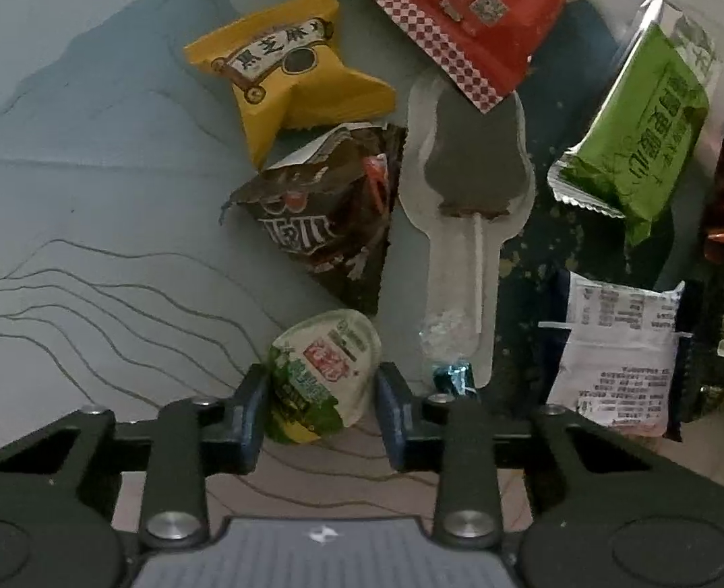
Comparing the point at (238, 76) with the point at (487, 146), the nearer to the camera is the point at (238, 76).
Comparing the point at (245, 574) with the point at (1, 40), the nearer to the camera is the point at (245, 574).
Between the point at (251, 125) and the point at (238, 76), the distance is 1.7 centimetres.
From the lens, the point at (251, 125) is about 14.8 centimetres away.
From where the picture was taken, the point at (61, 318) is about 16.4 centimetres away.
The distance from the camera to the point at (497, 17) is 15.0 centimetres.
